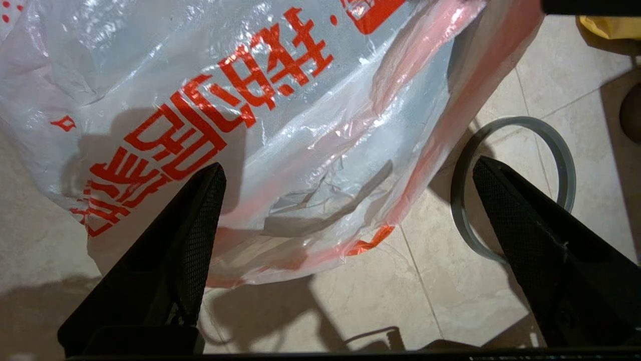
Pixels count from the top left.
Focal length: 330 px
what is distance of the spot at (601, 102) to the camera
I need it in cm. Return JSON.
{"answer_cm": 61.0}

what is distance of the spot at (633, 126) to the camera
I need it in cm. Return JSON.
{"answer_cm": 61.6}

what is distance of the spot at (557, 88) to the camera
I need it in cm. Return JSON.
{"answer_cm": 57.8}

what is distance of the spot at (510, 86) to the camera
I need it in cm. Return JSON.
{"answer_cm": 55.0}

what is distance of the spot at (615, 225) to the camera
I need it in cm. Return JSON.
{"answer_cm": 64.8}

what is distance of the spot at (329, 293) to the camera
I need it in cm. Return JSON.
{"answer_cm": 48.7}

